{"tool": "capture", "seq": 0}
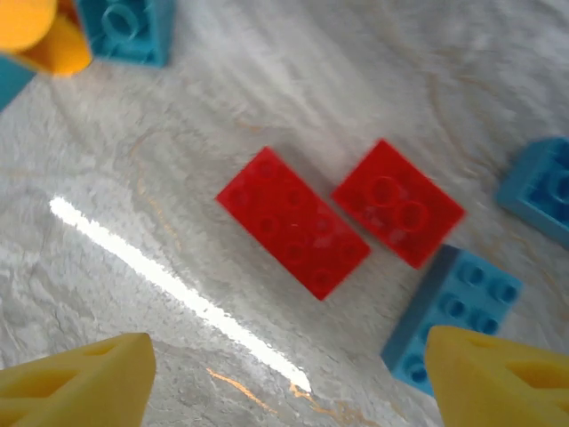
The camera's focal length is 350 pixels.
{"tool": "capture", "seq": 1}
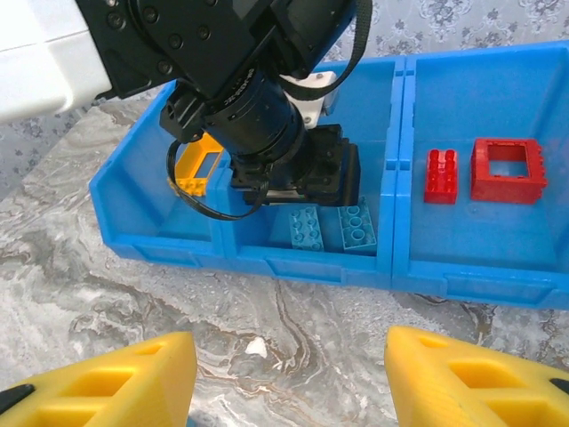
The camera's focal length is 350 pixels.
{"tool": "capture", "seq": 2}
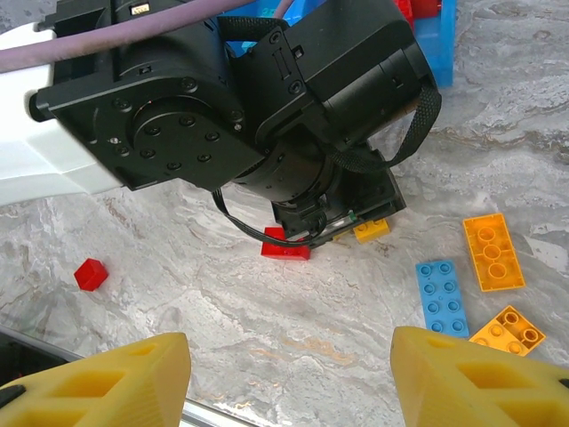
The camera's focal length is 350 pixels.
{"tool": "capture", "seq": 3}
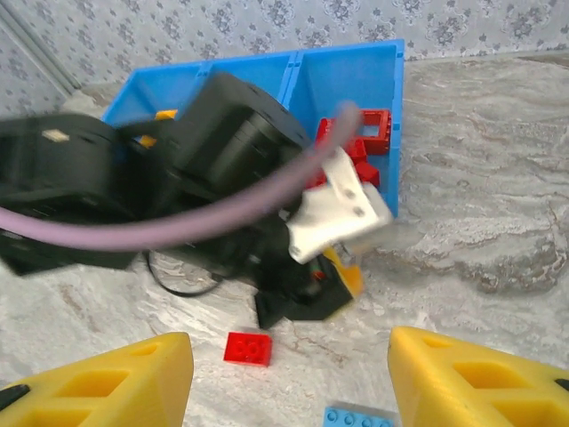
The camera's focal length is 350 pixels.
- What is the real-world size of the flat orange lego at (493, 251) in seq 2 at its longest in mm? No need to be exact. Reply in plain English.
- Physically, the flat orange lego at (493, 251) in seq 2 is about 63 mm in length.
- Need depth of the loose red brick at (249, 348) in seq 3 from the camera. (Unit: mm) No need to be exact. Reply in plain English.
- The camera sees the loose red brick at (249, 348) in seq 3 at a depth of 383 mm.
